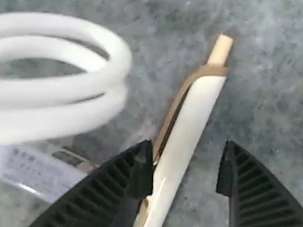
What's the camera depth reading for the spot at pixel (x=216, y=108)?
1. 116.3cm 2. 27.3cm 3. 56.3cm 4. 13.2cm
4. 13.2cm
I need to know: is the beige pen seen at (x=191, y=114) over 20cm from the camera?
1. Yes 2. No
2. No
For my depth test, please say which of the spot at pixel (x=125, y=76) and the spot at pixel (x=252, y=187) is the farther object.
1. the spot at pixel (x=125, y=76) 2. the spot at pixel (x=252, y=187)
1. the spot at pixel (x=125, y=76)
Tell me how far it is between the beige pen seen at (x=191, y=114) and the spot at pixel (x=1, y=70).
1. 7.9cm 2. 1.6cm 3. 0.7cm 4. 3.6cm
1. 7.9cm
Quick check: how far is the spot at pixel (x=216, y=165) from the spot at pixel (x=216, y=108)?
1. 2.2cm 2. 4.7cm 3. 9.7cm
1. 2.2cm
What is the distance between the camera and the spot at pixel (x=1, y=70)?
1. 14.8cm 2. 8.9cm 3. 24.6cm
1. 14.8cm
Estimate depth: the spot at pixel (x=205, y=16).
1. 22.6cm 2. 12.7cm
2. 12.7cm
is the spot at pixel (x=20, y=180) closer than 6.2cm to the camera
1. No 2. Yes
1. No
